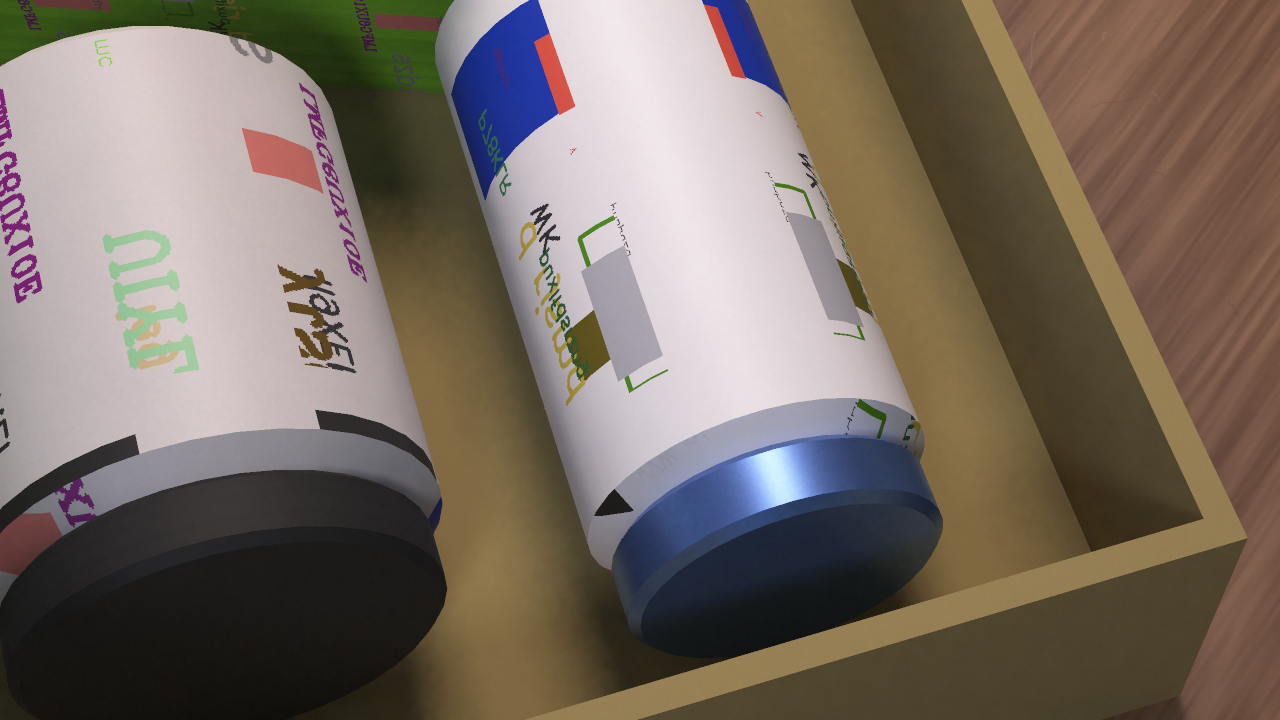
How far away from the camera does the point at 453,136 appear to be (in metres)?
0.545

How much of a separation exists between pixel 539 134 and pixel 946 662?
5.31 inches

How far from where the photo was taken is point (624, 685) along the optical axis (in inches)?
18.75

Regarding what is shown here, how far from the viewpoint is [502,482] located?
50.0 cm

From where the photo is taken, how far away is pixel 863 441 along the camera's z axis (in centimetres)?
43.3

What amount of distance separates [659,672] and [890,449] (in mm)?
75

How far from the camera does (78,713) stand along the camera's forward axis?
1.441 ft

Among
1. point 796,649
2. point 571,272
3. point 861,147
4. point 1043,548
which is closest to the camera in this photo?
point 796,649

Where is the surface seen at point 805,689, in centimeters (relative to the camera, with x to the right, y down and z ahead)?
(2.9, 5.8, 40.7)

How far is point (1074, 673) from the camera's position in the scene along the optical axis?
1.451ft

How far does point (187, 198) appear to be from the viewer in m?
0.434

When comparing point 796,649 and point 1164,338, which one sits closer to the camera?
point 796,649

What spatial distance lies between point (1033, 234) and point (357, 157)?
0.166 m

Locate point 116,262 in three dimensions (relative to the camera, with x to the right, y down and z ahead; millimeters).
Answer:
(-95, -18, 425)

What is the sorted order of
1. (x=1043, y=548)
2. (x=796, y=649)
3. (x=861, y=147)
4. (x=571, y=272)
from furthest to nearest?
1. (x=861, y=147)
2. (x=1043, y=548)
3. (x=571, y=272)
4. (x=796, y=649)

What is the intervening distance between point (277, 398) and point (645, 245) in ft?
0.257

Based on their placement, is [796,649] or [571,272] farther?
[571,272]

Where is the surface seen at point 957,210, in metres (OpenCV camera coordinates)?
(0.070, -0.033, 0.516)

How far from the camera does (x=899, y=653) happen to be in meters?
0.406

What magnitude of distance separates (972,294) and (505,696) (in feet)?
0.452

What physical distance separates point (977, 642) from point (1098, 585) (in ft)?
0.078

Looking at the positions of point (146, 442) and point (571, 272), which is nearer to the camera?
point (146, 442)

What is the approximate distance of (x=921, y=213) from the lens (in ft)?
1.737
